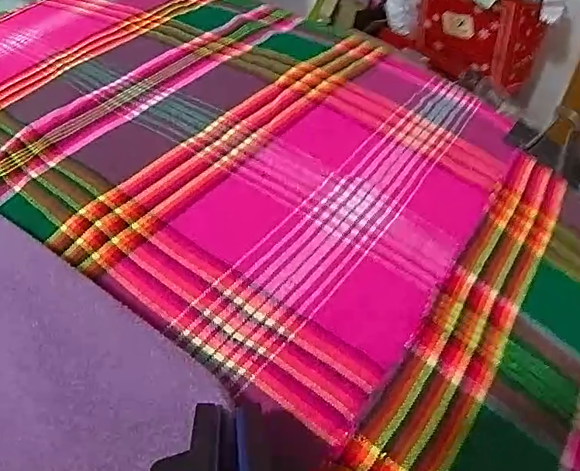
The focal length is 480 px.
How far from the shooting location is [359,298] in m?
0.160

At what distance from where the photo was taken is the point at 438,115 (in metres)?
0.243

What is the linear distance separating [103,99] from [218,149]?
0.079m

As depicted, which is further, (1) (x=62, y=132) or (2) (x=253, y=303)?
(1) (x=62, y=132)

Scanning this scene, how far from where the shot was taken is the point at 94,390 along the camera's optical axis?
0.120 metres

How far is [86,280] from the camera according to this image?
0.145m

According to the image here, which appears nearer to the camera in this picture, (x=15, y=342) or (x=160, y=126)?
(x=15, y=342)

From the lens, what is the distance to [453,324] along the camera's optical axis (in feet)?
0.514

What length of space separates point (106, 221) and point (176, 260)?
35mm

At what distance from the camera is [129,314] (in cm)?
13.8

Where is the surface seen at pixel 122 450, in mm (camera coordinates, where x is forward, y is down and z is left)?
(110, 56, 43)

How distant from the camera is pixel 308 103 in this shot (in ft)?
0.774

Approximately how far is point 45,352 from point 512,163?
22.4 centimetres

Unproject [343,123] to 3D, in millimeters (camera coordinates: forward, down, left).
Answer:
(227, -55, -26)

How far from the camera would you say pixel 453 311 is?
0.161m

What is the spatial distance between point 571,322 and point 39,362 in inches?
7.56

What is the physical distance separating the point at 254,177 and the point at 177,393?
0.329 feet

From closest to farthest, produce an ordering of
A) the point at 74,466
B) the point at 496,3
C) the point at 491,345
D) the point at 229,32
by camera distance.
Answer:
the point at 74,466
the point at 491,345
the point at 229,32
the point at 496,3

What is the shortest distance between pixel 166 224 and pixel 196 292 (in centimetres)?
3.4

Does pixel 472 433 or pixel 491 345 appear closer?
pixel 472 433

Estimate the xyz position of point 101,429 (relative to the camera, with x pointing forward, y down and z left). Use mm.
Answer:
(113, 52, 50)

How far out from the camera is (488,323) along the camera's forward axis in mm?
159

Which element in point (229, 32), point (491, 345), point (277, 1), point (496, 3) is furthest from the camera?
point (277, 1)
